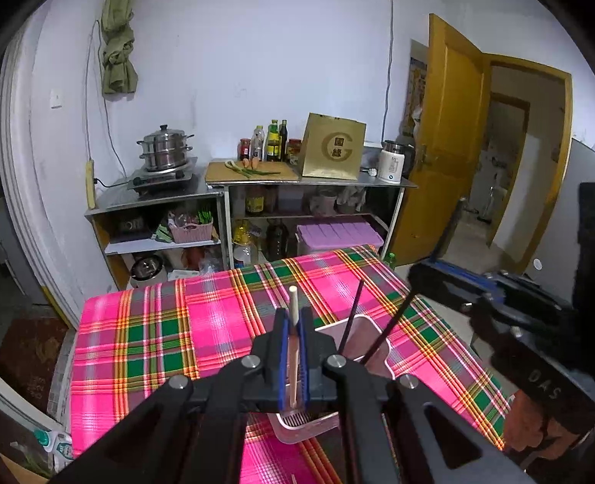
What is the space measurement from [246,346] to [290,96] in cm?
139.9

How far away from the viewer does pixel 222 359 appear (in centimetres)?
34.5

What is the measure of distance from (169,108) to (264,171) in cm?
73.7

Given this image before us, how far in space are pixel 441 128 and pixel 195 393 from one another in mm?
1712

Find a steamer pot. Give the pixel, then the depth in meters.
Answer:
(165, 147), 0.944 meters

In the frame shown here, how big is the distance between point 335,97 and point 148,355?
1613mm

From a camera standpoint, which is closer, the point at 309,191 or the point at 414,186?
the point at 414,186

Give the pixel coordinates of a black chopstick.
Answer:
(356,300)

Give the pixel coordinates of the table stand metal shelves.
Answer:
(157,205)

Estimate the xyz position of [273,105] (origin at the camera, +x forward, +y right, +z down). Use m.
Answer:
(1.263, -0.138, -0.840)

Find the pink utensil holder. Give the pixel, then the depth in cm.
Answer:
(371, 325), 27.4 cm

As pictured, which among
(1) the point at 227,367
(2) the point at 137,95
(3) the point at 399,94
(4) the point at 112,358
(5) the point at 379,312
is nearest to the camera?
(1) the point at 227,367

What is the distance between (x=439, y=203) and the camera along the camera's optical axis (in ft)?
5.137

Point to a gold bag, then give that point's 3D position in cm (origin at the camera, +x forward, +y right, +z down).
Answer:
[331,152], at (107.5, 16.4, -43.5)

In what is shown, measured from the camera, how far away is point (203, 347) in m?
0.359

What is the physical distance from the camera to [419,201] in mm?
1467

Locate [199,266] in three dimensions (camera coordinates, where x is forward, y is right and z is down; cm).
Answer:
(136.5, -60.7, 14.9)

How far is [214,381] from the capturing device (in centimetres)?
6.5

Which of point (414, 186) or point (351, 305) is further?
point (414, 186)

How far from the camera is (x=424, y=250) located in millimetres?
1801

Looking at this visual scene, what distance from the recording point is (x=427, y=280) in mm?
115

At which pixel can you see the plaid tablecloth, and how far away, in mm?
[173, 335], 365 mm

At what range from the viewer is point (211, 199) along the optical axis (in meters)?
1.086
